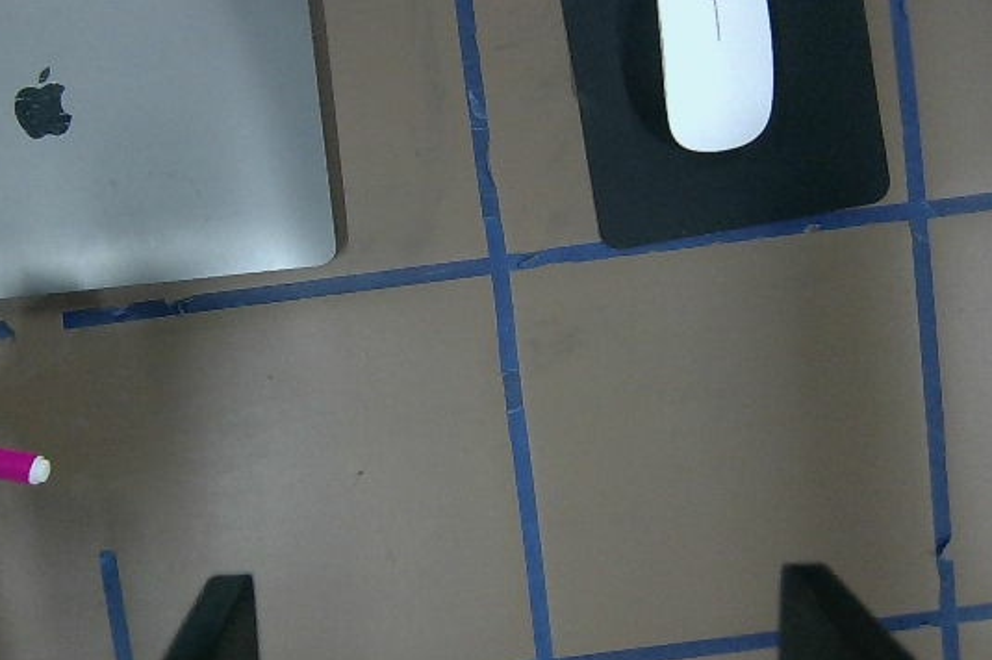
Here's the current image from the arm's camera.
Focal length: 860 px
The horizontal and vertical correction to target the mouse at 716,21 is 13cm to the right and 16cm up.
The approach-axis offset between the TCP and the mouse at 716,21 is 31cm.
